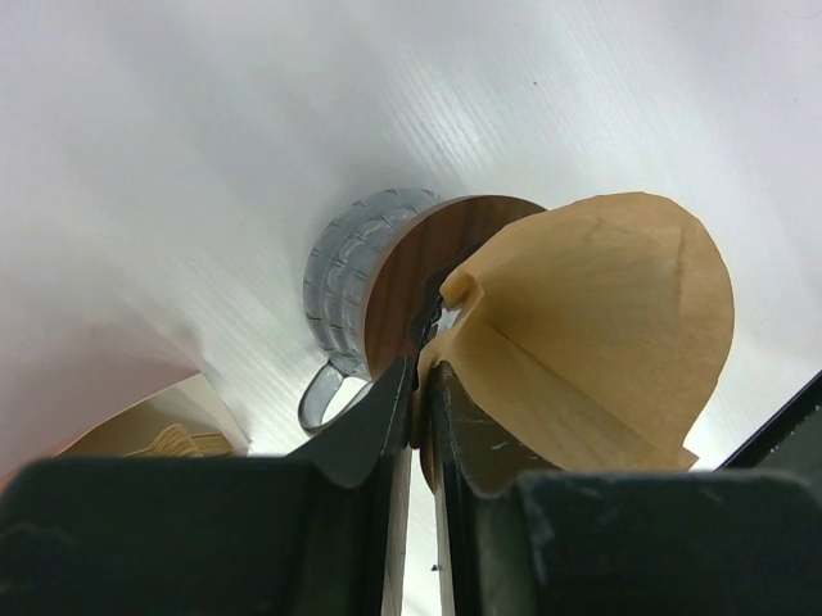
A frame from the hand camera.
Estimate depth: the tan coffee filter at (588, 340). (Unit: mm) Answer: approximately 173 mm
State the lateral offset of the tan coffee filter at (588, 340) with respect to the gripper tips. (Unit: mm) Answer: right: 58 mm
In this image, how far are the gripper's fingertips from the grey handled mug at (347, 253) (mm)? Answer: approximately 116 mm
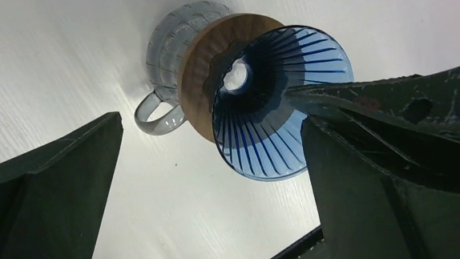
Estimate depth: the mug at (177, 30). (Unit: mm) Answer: approximately 266 mm
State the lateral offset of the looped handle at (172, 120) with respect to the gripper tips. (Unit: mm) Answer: left: 28 mm
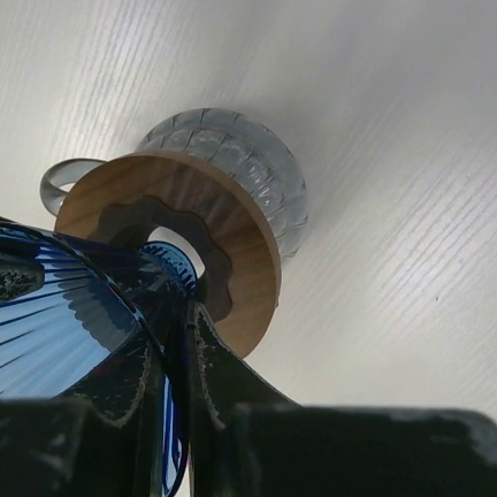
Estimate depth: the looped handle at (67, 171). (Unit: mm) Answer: approximately 239 mm
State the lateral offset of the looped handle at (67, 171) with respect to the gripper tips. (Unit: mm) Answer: left: 61 mm
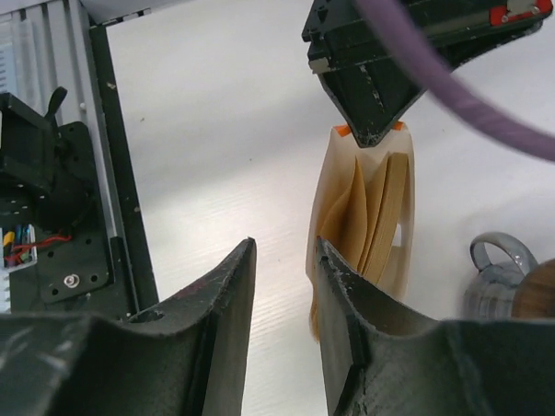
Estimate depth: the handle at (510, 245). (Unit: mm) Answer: approximately 273 mm
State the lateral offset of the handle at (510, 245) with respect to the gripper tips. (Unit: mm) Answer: right: 169 mm
